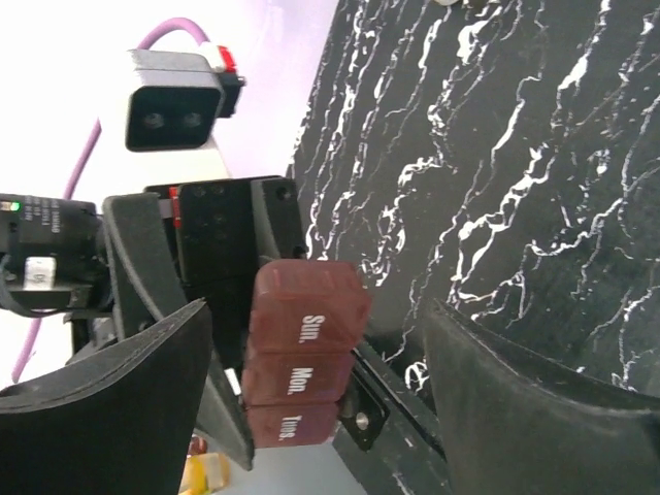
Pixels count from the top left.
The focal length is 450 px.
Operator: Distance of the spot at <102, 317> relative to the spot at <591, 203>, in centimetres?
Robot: 37.3 cm.
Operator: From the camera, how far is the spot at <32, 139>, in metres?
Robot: 0.556 m.
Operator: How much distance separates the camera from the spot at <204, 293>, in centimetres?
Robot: 22.7 cm.
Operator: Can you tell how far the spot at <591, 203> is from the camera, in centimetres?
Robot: 35.6 cm.
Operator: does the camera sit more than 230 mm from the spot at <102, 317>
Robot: Yes.
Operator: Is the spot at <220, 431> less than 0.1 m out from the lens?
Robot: No.
